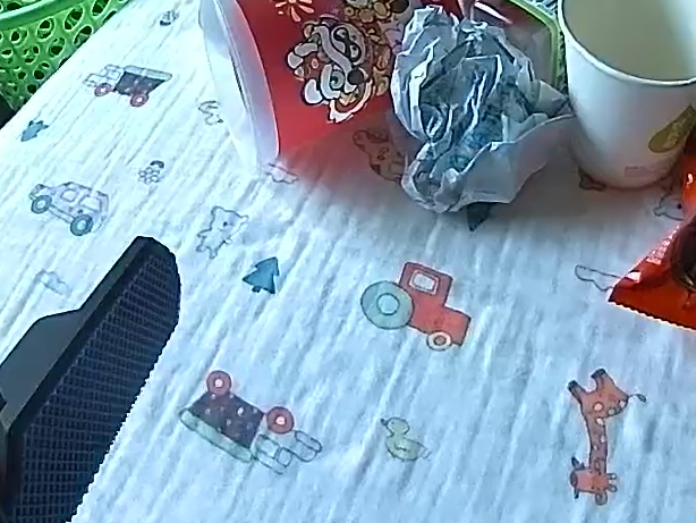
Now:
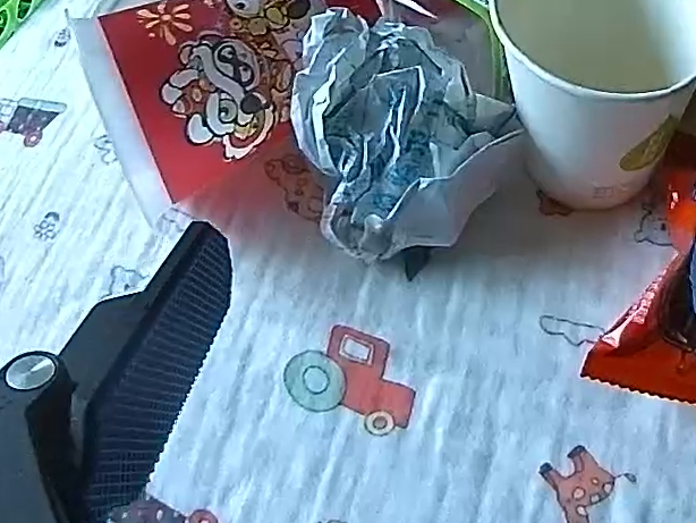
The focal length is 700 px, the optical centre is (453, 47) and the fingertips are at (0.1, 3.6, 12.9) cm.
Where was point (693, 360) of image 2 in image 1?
out of view
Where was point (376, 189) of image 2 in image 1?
[454, 150]
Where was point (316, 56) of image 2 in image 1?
[416, 41]
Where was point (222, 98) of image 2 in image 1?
[334, 69]
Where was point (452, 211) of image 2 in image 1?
[514, 172]
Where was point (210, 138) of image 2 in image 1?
[320, 101]
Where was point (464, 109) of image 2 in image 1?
[529, 93]
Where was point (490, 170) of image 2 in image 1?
[544, 145]
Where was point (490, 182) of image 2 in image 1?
[543, 155]
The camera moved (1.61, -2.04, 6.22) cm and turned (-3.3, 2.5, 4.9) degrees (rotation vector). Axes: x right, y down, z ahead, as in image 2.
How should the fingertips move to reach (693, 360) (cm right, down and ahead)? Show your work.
Match in image 1: out of view, so can't triangulate
Estimated depth ≈ 18.3 cm
Right of the camera ≈ 7.1 cm
Down from the camera ≈ 9.2 cm
From the fingertips = (right, down, depth) - fingertips = (7.1, 9.2, 18.3) - (0.1, 3.6, 12.9) = (7.0, 5.6, 5.4) cm
Between the fingers? no
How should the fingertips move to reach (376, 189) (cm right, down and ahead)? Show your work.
Match in image 1: (454, 150)
Lens distortion: small
With the camera's turn undone = (454, 150) rotated by (3.3, -2.5, -4.9) degrees = (431, 110)
Disparity in y = 110 - 189 = -79 px
Pixels from centre = 110 - 47 = 63 px
Depth = (focal length * move down - pixels from centre * move ahead) / disparity = (700 * (-2.04) - 63 * 6.22) / (-79) = (-1428 - 391.86) / (-79) = -1819.86 / (-79) = 23.0 cm
Right of the camera = (x - centre x) * depth / focal length = (376 - 453) * 23.0 / 700 = -2.5 cm
Down from the camera = (y - centre y) * depth / focal length = (189 - 47) * 23.0 / 700 = 4.7 cm
From the fingertips = (right, down, depth) - fingertips = (-2.5, 4.7, 23.0) - (0.1, 3.6, 12.9) = (-2.6, 1.1, 10.1) cm
Between the fingers? no
